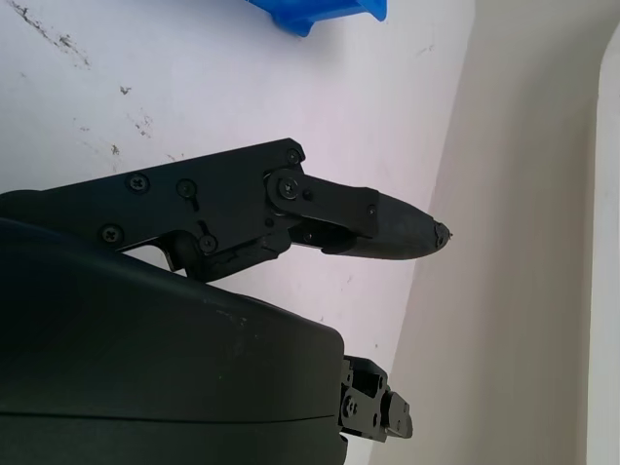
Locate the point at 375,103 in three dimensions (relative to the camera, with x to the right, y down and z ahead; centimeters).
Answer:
(7.1, -13.8, 41.1)

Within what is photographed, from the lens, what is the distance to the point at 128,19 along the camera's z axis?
19.2cm

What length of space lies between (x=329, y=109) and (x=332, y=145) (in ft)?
0.103

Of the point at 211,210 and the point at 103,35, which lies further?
the point at 103,35

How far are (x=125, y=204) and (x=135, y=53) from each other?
16.4cm

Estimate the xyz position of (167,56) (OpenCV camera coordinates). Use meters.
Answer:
(-0.078, -0.096, 0.210)

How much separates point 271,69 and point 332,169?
0.340 feet

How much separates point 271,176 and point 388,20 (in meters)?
0.421

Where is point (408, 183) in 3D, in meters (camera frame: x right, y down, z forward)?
(0.125, -0.062, 0.484)

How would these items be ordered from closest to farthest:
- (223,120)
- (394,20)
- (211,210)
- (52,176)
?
(211,210) → (52,176) → (223,120) → (394,20)

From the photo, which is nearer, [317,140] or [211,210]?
[211,210]

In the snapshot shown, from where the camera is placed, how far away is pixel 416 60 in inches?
19.29

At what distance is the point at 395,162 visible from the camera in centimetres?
45.0

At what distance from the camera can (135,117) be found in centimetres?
19.7

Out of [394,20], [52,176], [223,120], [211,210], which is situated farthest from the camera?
[394,20]

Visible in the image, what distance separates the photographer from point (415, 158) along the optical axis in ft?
1.635

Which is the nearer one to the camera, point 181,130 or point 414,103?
point 181,130

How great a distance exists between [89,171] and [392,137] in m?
0.340

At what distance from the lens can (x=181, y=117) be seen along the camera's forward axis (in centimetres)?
21.8

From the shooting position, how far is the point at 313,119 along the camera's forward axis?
32.0cm

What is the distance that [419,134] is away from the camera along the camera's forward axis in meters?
0.508

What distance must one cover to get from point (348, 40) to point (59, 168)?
0.940ft

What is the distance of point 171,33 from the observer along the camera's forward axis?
0.212m
